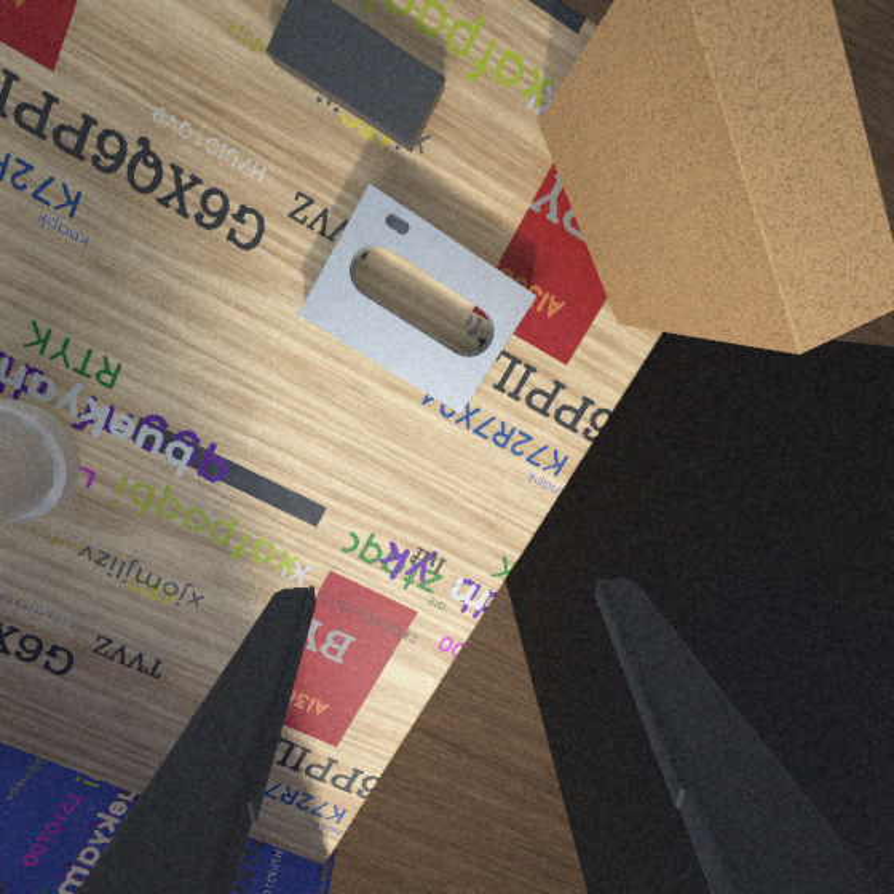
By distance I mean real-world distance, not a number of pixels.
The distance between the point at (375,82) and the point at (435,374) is 184mm.
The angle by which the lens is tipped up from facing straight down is 15 deg.
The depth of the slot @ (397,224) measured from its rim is 15mm.
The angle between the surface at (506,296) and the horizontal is 0 deg.
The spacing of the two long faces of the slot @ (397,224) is 9mm.
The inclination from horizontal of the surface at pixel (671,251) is 90 deg.
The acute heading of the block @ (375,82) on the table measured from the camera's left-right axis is 30 deg.
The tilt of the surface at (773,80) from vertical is 90 deg.
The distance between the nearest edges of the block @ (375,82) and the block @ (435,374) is 34mm.
